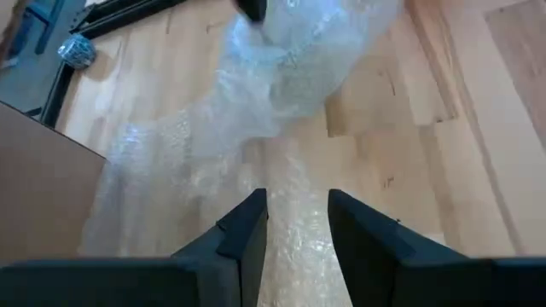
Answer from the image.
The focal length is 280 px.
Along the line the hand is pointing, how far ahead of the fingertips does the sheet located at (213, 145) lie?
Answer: Around 0.240 meters to go.
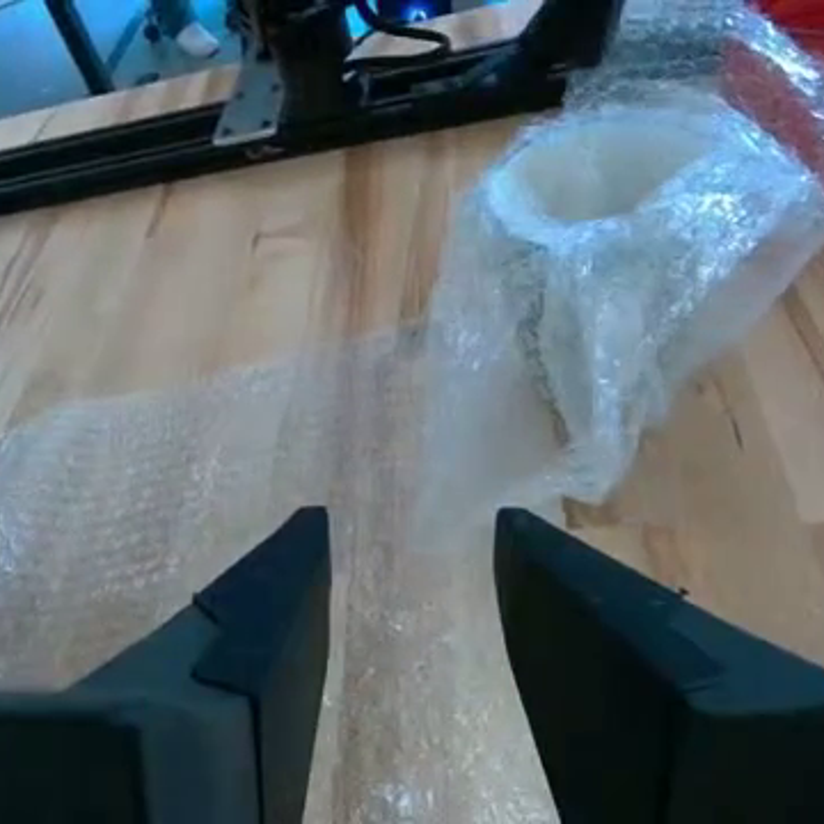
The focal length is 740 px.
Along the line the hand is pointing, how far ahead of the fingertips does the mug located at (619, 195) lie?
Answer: Around 0.211 meters to go.
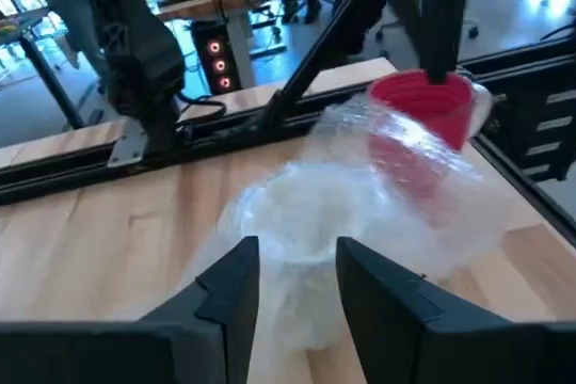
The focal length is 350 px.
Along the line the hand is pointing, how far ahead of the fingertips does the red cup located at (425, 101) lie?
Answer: Around 0.233 meters to go.
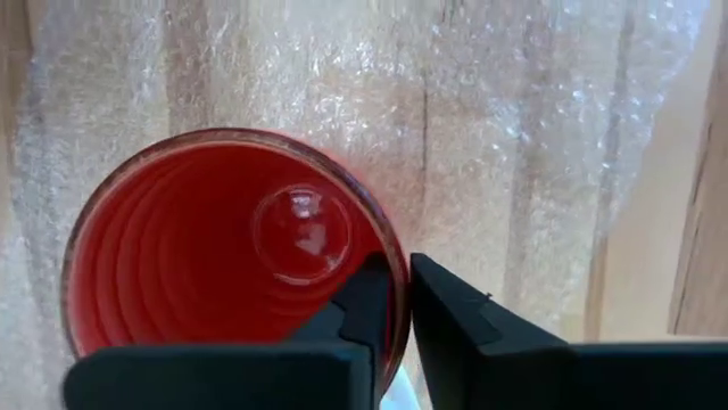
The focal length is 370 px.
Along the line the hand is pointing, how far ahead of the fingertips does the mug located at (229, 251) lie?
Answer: Around 0.040 meters to go.
